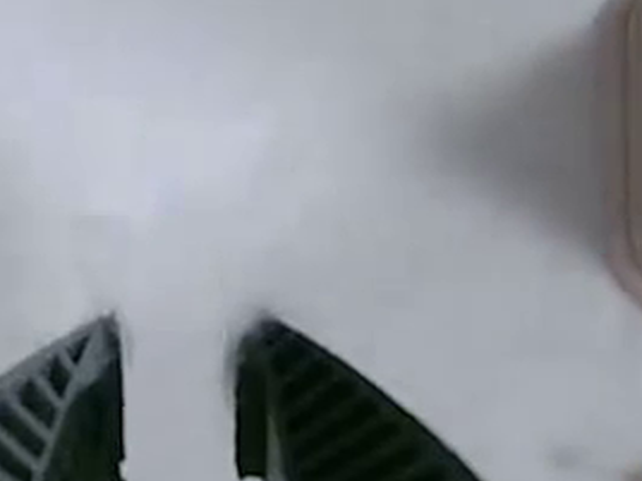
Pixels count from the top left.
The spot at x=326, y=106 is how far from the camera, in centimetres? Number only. 21.0
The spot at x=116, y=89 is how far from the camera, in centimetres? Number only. 20.5
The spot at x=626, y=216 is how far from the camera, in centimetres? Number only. 21.4
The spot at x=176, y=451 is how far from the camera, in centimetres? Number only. 20.3
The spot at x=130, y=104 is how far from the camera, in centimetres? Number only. 20.5
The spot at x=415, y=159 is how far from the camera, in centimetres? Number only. 21.2
